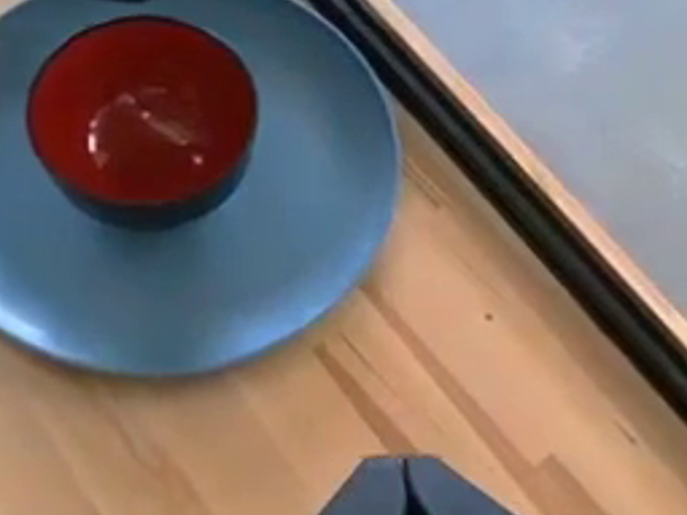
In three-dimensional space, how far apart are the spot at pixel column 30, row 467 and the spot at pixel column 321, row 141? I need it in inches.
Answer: Roughly 10 in.
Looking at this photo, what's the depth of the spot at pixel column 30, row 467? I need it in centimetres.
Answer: Roughly 43 cm.
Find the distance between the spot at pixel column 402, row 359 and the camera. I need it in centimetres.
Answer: Roughly 48 cm.
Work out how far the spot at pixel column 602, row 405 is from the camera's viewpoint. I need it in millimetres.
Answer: Roughly 480 mm.
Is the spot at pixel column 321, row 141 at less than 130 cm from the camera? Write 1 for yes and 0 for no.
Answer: 1
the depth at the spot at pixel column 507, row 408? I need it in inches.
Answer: Roughly 19 in.
